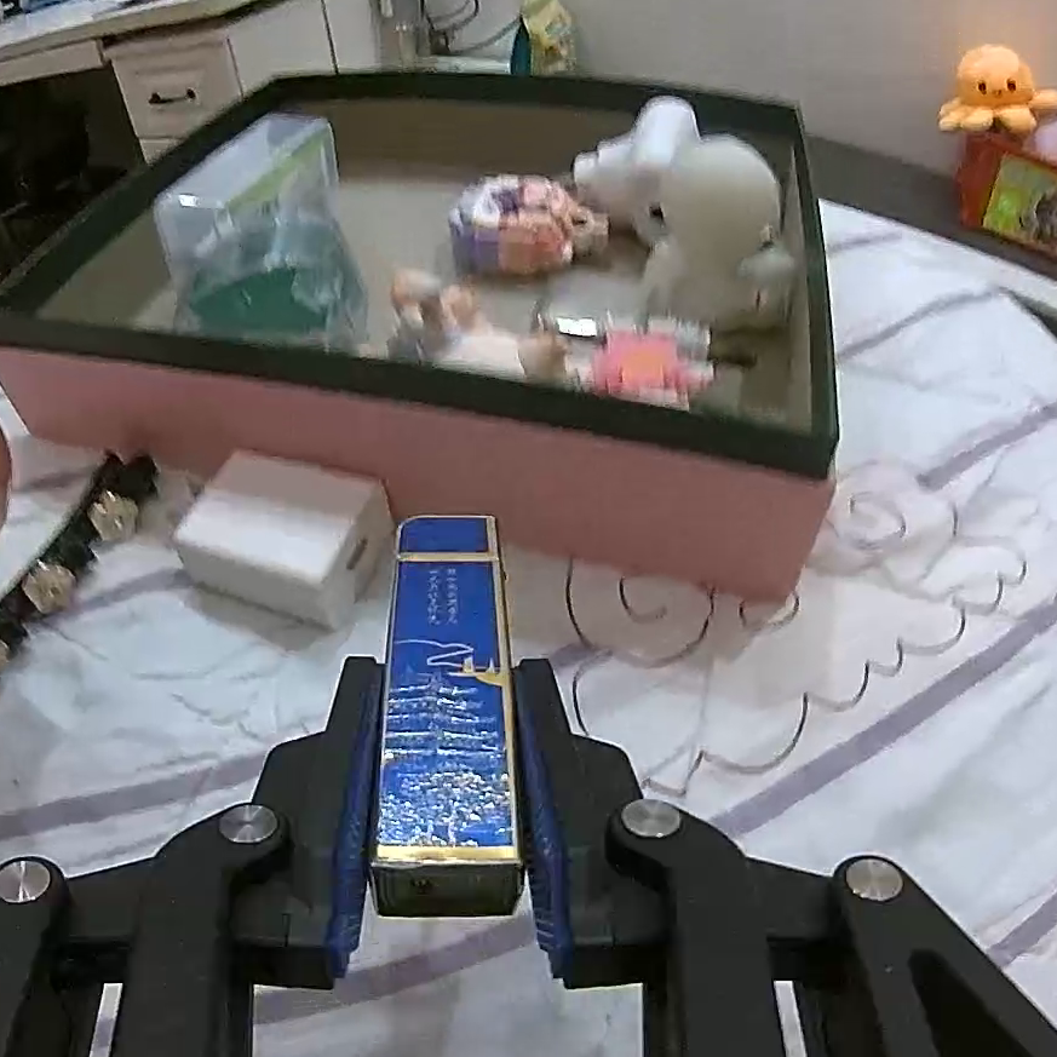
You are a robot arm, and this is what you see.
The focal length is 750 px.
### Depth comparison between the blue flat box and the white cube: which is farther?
white cube

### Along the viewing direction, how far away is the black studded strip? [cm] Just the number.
20.1

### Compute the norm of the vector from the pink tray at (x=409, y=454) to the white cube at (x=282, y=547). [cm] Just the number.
4.1

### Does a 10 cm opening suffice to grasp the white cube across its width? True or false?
True.

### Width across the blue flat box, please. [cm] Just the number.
1.7

